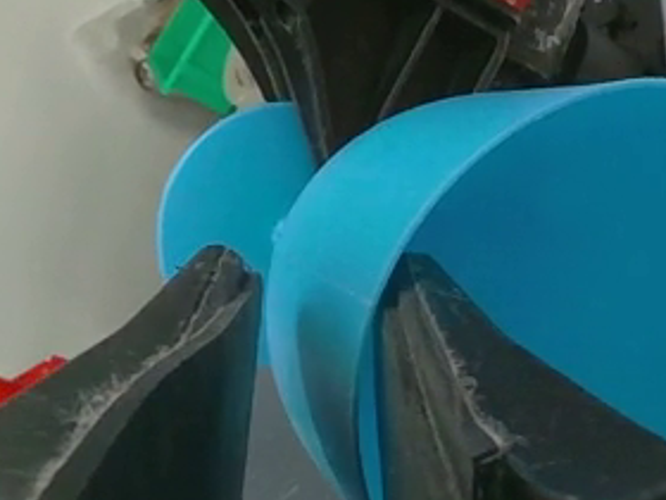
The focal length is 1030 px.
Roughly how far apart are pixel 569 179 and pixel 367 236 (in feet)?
0.118

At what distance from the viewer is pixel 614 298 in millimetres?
157

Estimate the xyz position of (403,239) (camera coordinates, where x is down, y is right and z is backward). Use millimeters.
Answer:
(-2, 8, -124)

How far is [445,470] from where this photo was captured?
68mm

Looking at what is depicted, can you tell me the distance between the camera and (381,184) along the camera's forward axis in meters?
0.139

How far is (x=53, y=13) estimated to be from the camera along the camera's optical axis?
2642mm

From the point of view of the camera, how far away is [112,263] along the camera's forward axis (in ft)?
8.153

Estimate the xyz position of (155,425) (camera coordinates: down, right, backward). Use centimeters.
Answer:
(1.3, -1.4, -8.2)

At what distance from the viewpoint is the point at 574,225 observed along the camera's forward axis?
154mm

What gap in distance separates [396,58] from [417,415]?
21.6 cm

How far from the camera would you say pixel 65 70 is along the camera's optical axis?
259.8cm

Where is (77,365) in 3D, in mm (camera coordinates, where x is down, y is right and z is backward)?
(10, -23, -96)

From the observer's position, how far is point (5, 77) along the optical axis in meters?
2.506

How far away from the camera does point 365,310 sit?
125mm
